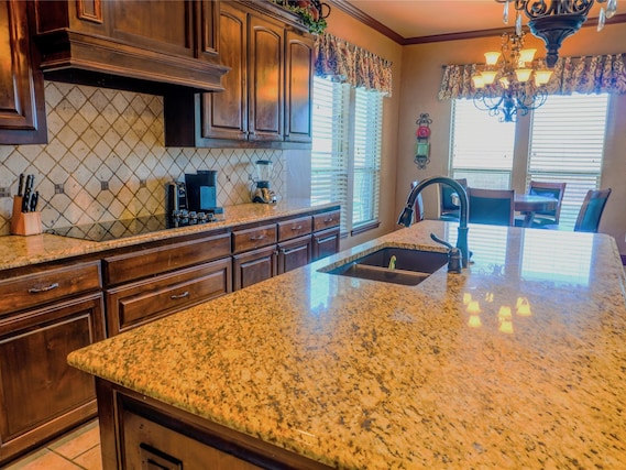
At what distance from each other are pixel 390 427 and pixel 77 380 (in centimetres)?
192

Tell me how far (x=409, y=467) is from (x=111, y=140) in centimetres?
277

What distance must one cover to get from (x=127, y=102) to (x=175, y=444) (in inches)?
101

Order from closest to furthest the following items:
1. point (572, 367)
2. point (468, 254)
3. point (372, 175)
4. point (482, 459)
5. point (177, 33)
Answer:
point (482, 459) → point (572, 367) → point (468, 254) → point (177, 33) → point (372, 175)

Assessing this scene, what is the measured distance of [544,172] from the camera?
5.99m

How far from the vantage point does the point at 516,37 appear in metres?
4.77

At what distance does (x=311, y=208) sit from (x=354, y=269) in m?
1.82

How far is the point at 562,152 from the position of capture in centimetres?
587

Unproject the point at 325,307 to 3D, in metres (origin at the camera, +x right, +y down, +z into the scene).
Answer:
(0.03, 0.20, 1.37)

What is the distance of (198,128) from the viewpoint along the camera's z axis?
3.08 m

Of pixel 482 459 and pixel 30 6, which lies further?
pixel 30 6

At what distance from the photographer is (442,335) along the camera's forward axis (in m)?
1.17

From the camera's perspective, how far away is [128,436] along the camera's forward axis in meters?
1.03

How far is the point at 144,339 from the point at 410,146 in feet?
19.8

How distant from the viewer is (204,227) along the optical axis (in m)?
2.80

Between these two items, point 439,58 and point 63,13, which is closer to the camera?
point 63,13

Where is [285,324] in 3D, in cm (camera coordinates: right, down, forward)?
(-7, 23, 123)

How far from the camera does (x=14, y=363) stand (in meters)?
1.97

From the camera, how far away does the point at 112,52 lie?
233 centimetres

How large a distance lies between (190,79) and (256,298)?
1.78 m

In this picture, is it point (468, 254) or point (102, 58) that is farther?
point (102, 58)

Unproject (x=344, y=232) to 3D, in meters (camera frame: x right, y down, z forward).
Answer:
(0.37, -0.03, 5.58)

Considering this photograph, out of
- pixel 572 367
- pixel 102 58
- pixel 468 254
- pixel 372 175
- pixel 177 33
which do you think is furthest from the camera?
pixel 372 175
